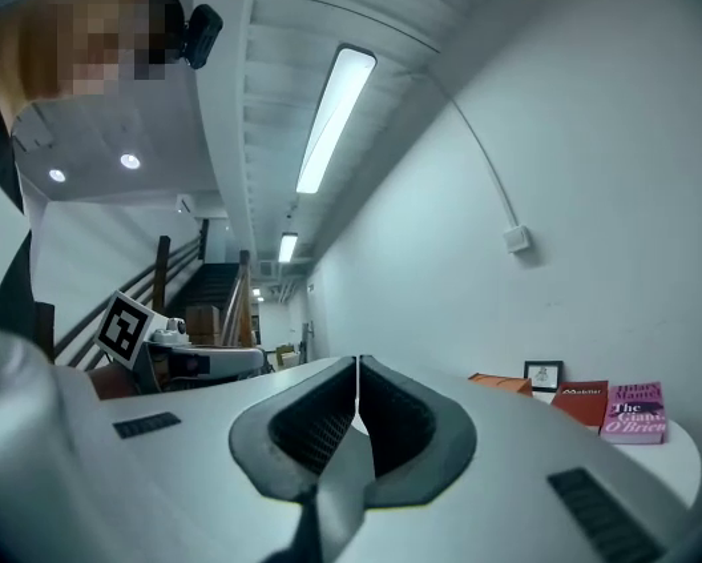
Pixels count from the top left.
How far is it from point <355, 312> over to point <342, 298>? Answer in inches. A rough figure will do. 16 inches
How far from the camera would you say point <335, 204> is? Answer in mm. 2510 millimeters
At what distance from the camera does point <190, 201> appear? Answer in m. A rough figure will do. 4.15 meters
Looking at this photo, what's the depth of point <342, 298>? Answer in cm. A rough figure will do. 254 centimeters
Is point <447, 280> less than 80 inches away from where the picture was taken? Yes
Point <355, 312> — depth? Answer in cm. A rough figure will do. 218 centimeters
